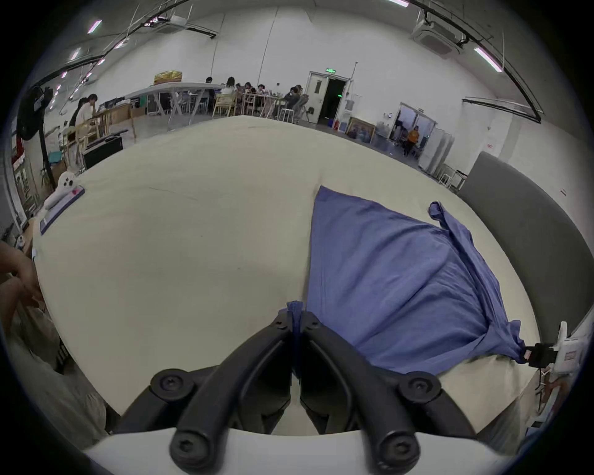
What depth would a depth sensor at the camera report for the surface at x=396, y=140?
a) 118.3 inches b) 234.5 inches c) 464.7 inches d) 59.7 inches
b
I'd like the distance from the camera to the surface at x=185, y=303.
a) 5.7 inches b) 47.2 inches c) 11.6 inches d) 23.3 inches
a
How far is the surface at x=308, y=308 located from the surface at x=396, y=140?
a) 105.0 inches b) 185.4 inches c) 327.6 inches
c
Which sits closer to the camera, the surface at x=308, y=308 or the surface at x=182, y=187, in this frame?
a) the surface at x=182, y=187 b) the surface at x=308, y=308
b
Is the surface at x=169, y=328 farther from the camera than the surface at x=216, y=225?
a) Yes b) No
b
